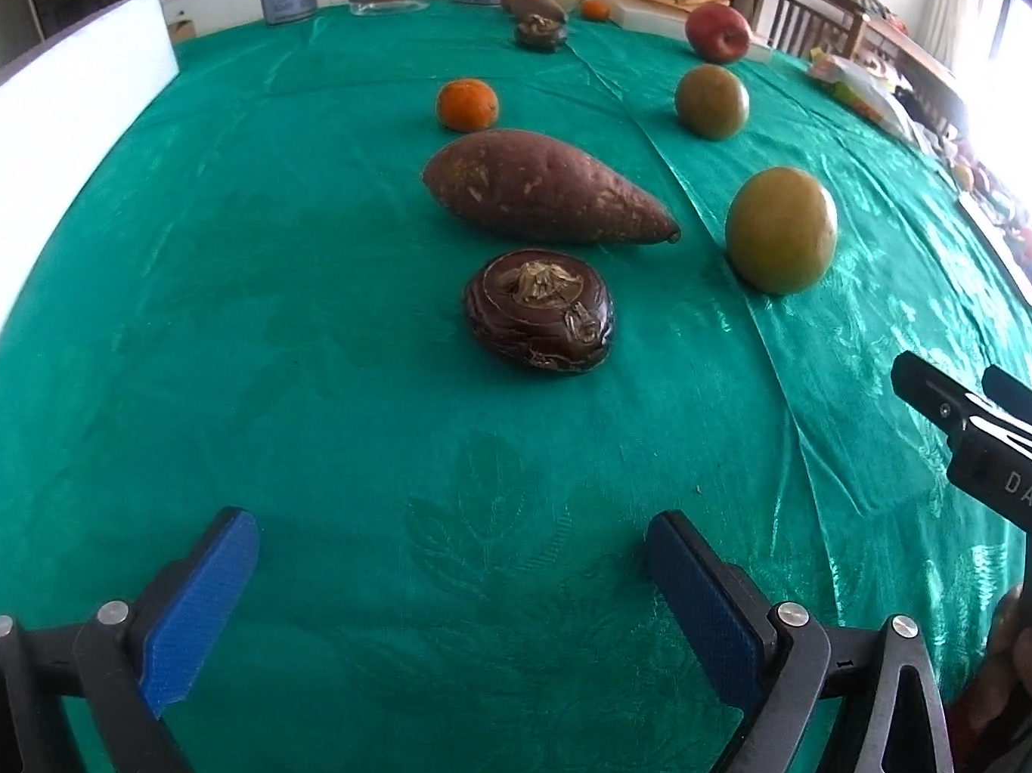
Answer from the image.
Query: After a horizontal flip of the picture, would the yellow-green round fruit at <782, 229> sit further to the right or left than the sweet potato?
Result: left
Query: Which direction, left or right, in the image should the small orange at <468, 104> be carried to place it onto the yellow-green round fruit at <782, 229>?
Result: right
